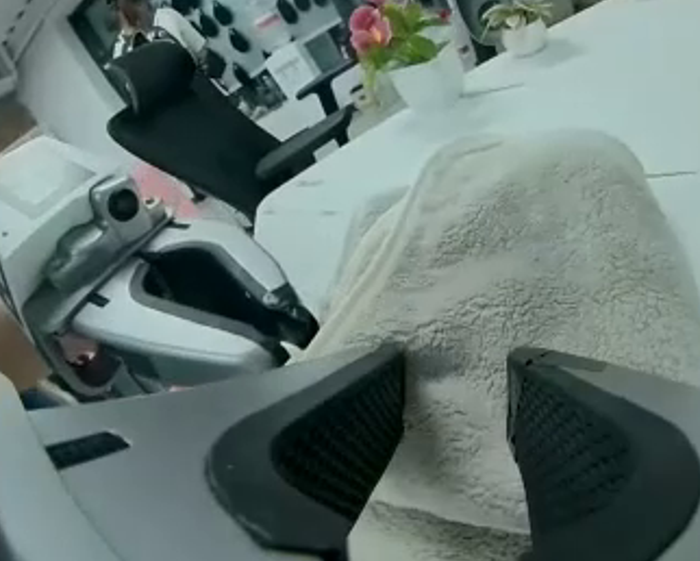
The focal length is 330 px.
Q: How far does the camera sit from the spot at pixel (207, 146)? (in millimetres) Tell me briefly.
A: From where the picture was taken, the spot at pixel (207, 146) is about 887 millimetres away.
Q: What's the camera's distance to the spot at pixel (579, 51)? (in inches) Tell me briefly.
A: In camera coordinates, the spot at pixel (579, 51) has a depth of 10.2 inches.
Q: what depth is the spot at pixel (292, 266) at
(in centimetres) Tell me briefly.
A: Looking through the camera, the spot at pixel (292, 266) is about 32.2 centimetres away.
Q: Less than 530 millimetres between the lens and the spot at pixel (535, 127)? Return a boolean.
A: True
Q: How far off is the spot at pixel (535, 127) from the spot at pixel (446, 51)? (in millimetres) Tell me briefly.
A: From the spot at pixel (446, 51) to the spot at pixel (535, 127) it is 148 millimetres.
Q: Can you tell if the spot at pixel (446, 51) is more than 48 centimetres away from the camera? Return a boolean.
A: False
